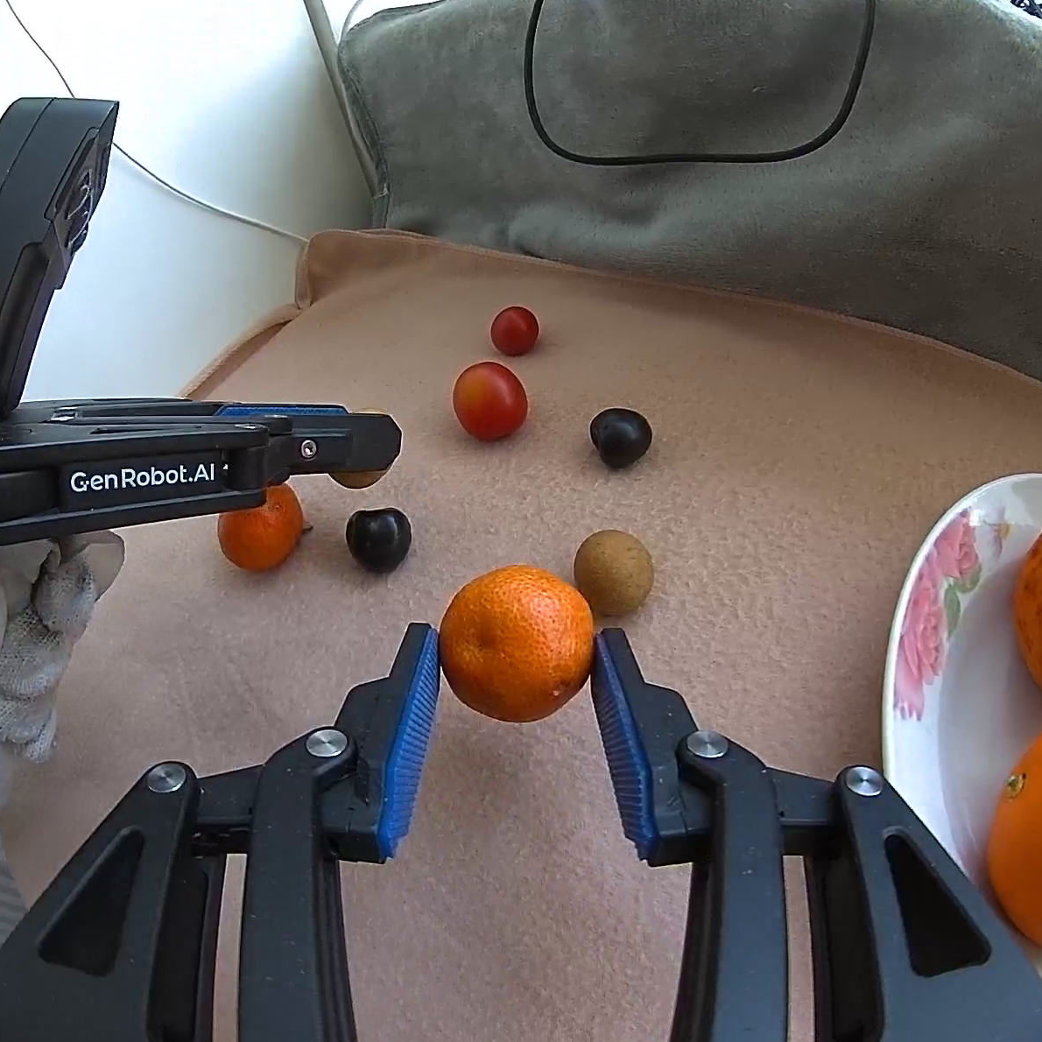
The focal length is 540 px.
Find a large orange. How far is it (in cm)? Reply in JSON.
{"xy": [517, 630], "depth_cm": 11.0}
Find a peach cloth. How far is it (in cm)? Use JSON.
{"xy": [513, 949], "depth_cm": 10.4}
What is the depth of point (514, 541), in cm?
19.7
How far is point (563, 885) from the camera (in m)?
0.115
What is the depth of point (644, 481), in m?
0.201
